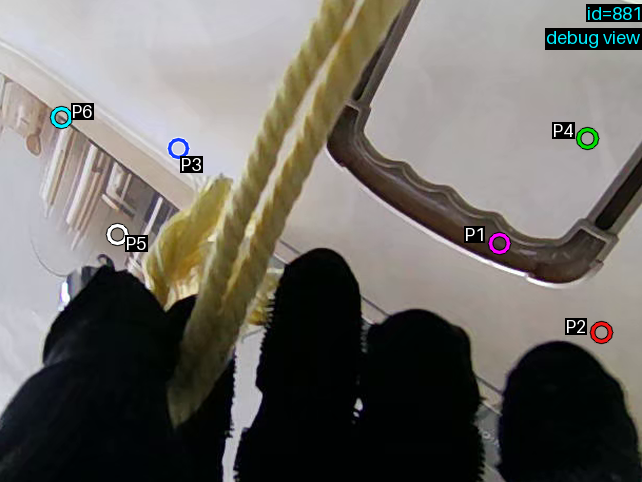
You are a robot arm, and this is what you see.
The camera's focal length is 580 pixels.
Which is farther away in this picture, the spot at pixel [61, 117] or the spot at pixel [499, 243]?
spot at pixel [61, 117]

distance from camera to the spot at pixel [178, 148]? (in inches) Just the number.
23.9

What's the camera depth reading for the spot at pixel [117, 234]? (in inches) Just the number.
25.3

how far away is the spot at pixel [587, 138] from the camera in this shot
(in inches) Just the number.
16.5

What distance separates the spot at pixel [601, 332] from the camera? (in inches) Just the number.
16.6

